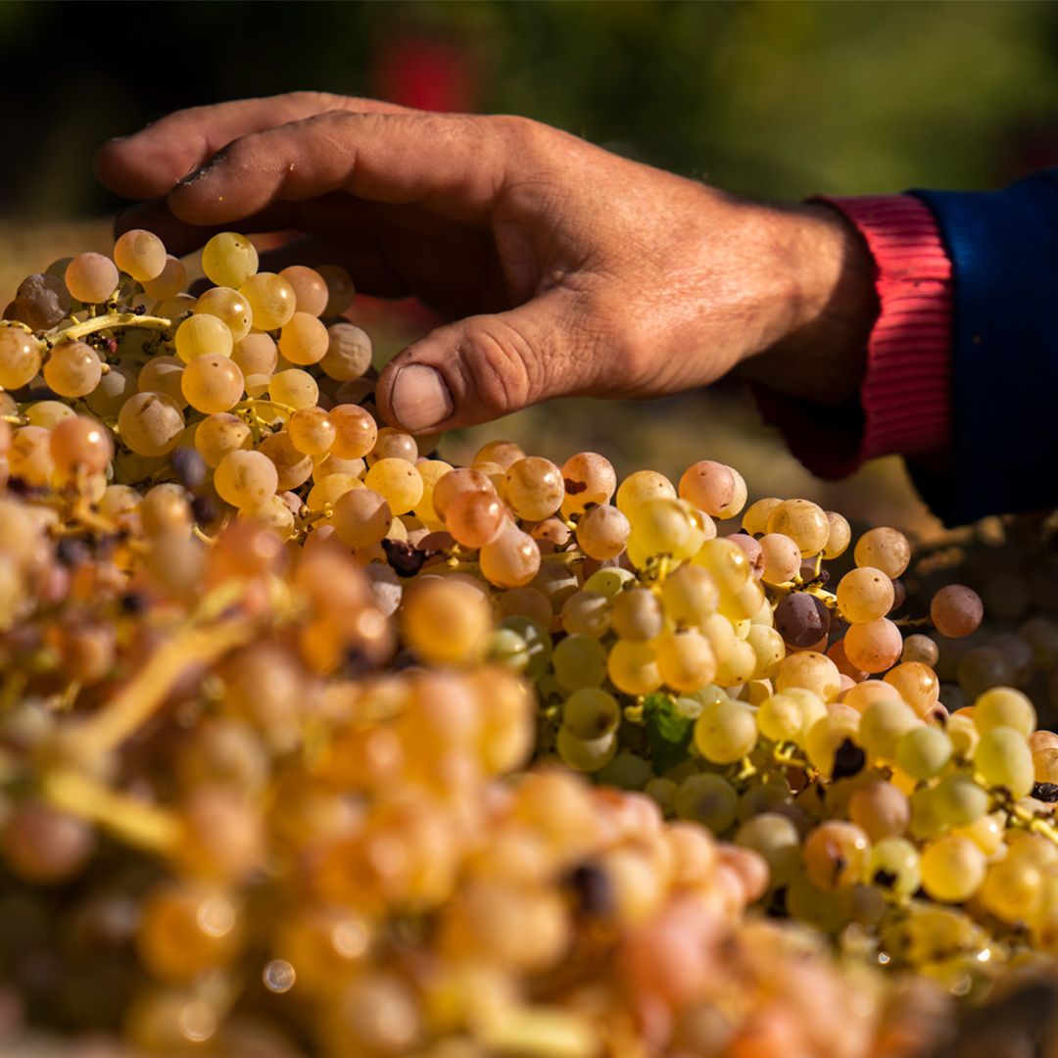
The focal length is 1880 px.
the green grape at (x=774, y=844) actual length - 0.6 inches
sensor-to-green grape at (x=774, y=844) distance - 15.0 inches
